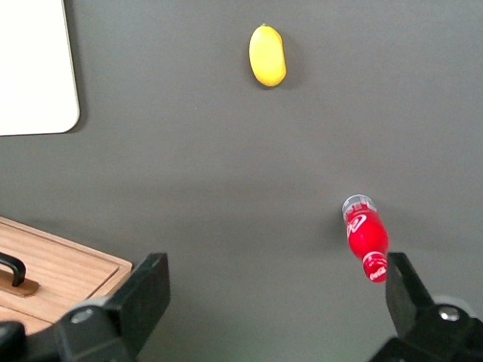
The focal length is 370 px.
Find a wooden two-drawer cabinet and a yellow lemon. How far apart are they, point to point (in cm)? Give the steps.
Wooden two-drawer cabinet: pixel (42, 271), depth ≈ 52.4 cm
Yellow lemon: pixel (267, 56), depth ≈ 51.7 cm
Offset across the image ≈ 44.5 cm
Depth offset = 52.4 - 51.7 = 0.7 cm
Straight-line distance = √(offset across the image² + depth offset²) = √(44.5² + 0.7²) = 44.5 cm
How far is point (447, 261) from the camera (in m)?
0.60
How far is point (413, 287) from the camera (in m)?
0.11
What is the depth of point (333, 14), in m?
0.54
